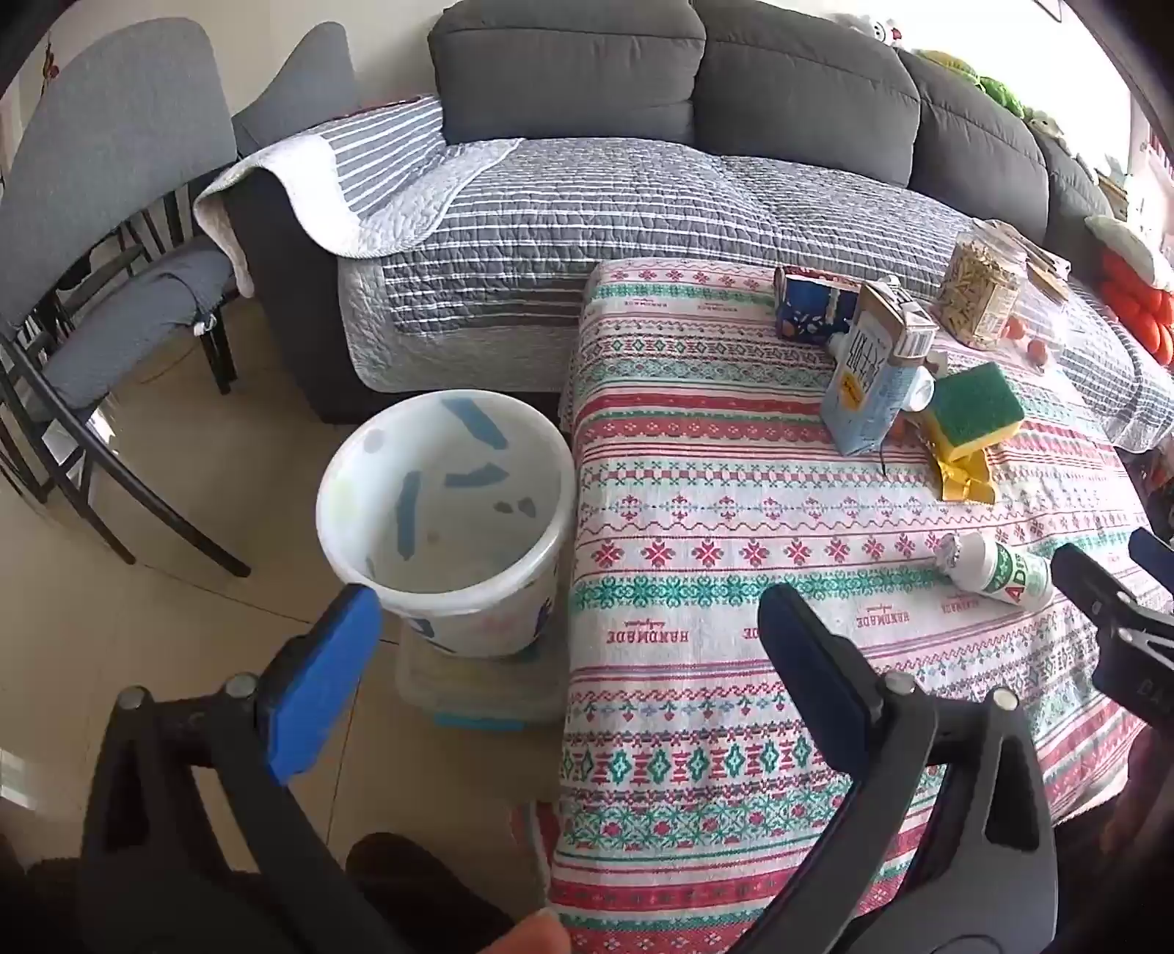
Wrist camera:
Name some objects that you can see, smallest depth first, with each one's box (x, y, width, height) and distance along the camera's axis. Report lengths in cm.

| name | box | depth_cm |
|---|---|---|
| blue milk carton | [820, 280, 118, 176] | 21.8 |
| white plastic bucket | [316, 390, 259, 268] | 44.3 |

